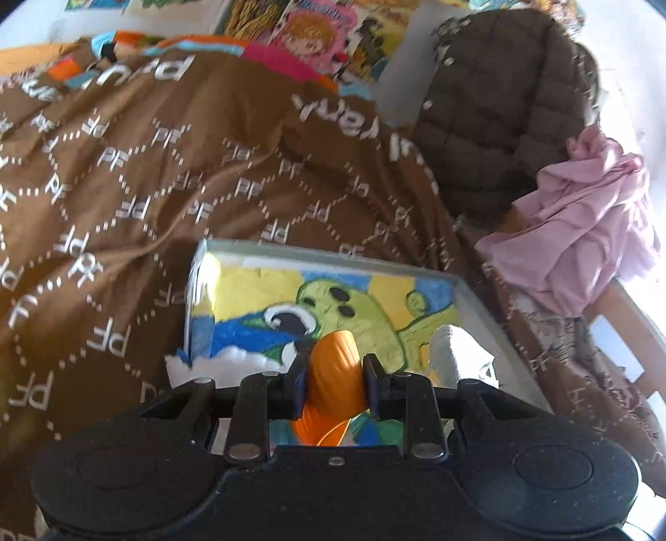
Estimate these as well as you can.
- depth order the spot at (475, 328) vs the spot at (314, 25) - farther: spot at (314, 25)
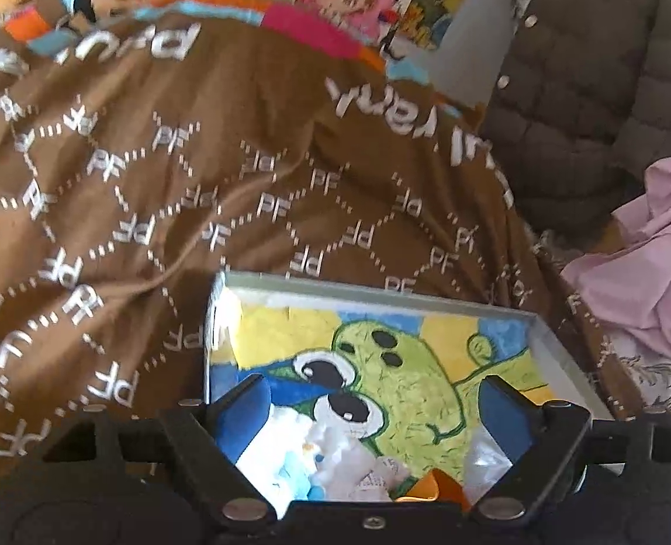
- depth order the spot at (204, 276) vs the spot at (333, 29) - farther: spot at (333, 29)
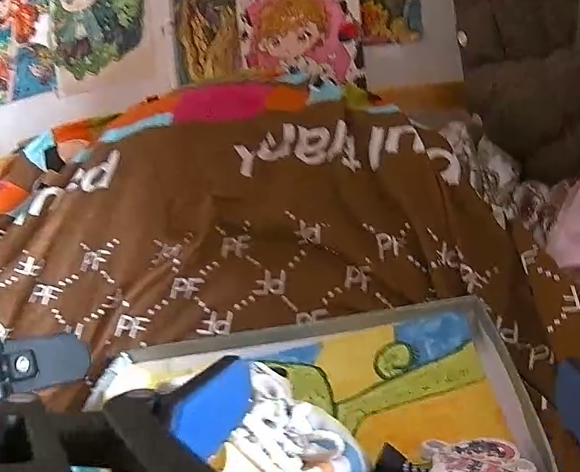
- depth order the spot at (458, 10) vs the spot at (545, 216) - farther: spot at (458, 10)
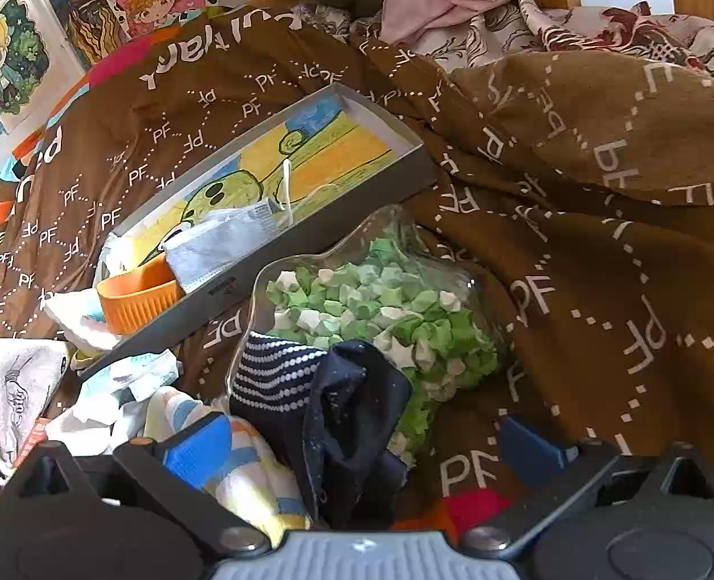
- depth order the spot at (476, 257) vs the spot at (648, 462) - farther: spot at (476, 257)
